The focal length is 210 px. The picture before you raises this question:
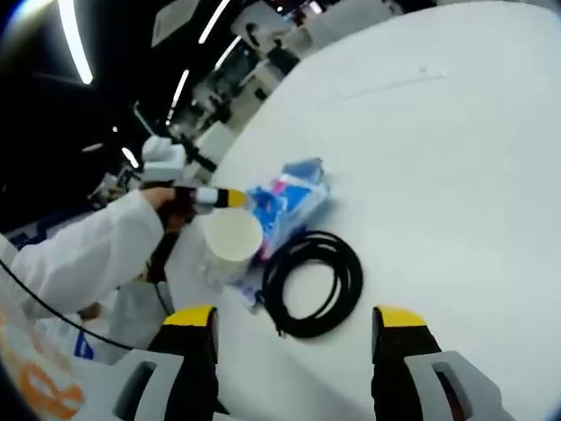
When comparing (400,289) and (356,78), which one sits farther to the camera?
(356,78)

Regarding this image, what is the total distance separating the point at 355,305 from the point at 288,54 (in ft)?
12.098

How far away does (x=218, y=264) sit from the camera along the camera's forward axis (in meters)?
0.227

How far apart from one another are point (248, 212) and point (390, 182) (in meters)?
0.168

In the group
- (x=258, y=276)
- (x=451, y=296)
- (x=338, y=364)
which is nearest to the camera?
(x=451, y=296)

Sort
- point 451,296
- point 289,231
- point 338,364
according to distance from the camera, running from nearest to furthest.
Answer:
point 451,296 → point 338,364 → point 289,231

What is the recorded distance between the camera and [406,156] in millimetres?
201

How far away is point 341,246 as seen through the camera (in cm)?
19.5

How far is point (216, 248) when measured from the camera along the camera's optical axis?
21.5cm

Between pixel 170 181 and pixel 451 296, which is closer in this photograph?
pixel 451 296

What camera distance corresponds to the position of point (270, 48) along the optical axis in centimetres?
273.9

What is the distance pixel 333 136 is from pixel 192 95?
17.234 feet

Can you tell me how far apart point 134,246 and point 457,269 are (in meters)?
0.362

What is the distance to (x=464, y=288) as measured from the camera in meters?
0.102

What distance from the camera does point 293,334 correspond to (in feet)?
0.579

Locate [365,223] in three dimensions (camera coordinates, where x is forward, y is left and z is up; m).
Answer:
(0.202, -0.086, -0.013)

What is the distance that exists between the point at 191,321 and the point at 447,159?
24.5cm

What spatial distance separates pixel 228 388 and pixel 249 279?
0.529ft

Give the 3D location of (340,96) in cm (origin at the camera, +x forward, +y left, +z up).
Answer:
(38.7, -12.4, 24.0)

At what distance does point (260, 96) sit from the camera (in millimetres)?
4340

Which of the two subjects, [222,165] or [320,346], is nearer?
[320,346]

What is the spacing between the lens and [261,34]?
253.8cm

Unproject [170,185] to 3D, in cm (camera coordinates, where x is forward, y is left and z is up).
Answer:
(28.7, 16.5, 3.8)
